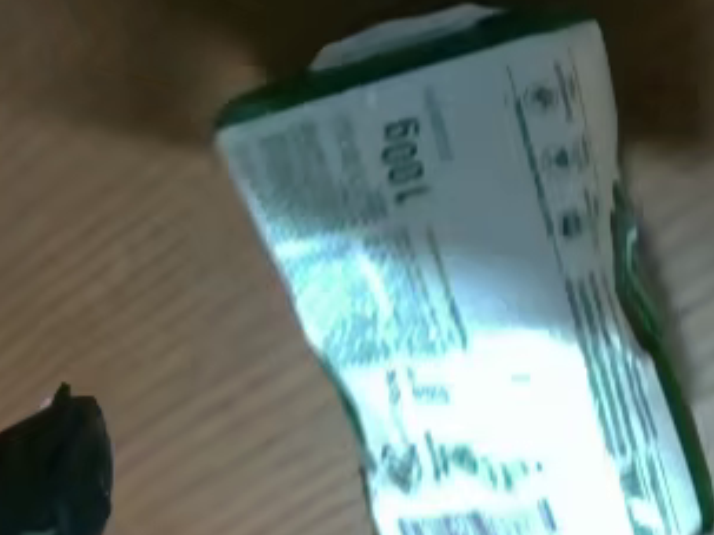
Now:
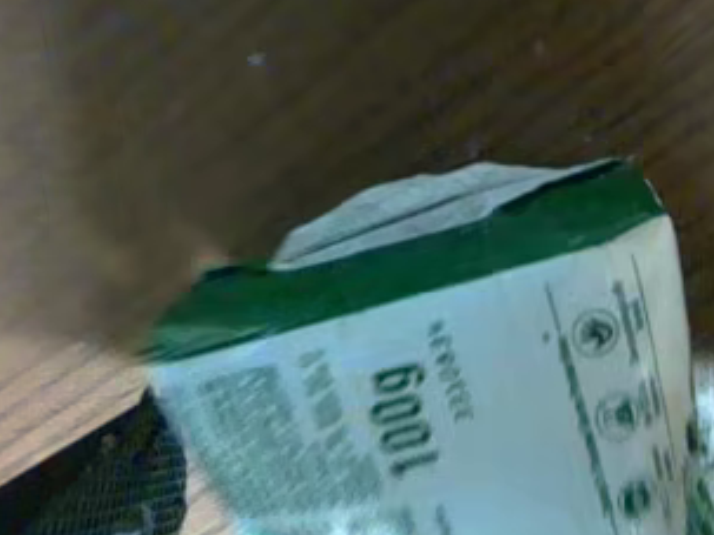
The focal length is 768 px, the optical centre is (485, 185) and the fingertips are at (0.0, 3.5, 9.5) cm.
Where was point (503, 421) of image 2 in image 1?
[475, 162]
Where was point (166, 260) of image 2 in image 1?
[226, 81]
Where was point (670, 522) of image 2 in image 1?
[597, 248]
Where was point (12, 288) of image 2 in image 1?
[114, 108]
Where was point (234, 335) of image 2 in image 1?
[285, 103]
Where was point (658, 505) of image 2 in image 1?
[588, 233]
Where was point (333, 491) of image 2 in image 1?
[352, 216]
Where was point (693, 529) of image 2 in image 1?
[618, 264]
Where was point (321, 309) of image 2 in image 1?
[348, 82]
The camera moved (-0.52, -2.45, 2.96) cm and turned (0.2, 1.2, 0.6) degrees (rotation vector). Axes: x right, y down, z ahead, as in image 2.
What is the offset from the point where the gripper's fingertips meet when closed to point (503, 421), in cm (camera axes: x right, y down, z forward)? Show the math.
Same point in image 1: (475, 162)
Lens distortion: small
Corrected for the turn = (475, 162) rotated by (-0.2, -1.2, -0.6) degrees = (459, 165)
Disparity in y = 165 − 421 = -256 px
Pixels from centre = 165 − 185 = -20 px
Depth = (focal length × move down − pixels from centre × move ahead) ÷ disparity = (768 × (-2.45) − (-20) × 2.96) ÷ (-256) = (-1881.6 − (-59.2)) ÷ (-256) = -1822.4 ÷ (-256) = 7.1 cm
Right of the camera = (x − centre x) × depth ÷ focal length = (503 − 485) × 7.1 ÷ 768 = 0.2 cm
Down from the camera = (y − centre y) × depth ÷ focal length = (421 − 185) × 7.1 ÷ 768 = 2.2 cm
From the fingertips = (right, down, depth) − fingertips = (0.2, 2.2, 7.1) − (0.0, 3.5, 9.5) = (0.2, -1.3, -2.4) cm
Is that point where the fingertips would close? no
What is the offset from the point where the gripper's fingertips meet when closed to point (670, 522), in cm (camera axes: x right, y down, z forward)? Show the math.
Same point in image 1: (597, 248)
Lens distortion: small
Corrected for the turn = (597, 248) rotated by (-0.2, -1.2, -0.6) degrees = (581, 249)
Disparity in y = 249 − 522 = -273 px
Pixels from centre = 249 − 185 = 64 px
Depth = (focal length × move down − pixels from centre × move ahead) ÷ disparity = (768 × (-2.45) − 64 × 2.96) ÷ (-273) = (-1881.6 − 189.44) ÷ (-273) = -2071.04 ÷ (-273) = 7.6 cm
Right of the camera = (x − centre x) × depth ÷ focal length = (670 − 485) × 7.6 ÷ 768 = 1.8 cm
Down from the camera = (y − centre y) × depth ÷ focal length = (522 − 185) × 7.6 ÷ 768 = 3.3 cm
From the fingertips = (right, down, depth) − fingertips = (1.8, 3.3, 7.6) − (0.0, 3.5, 9.5) = (1.8, -0.2, -1.9) cm
Is that point where the fingertips would close? yes
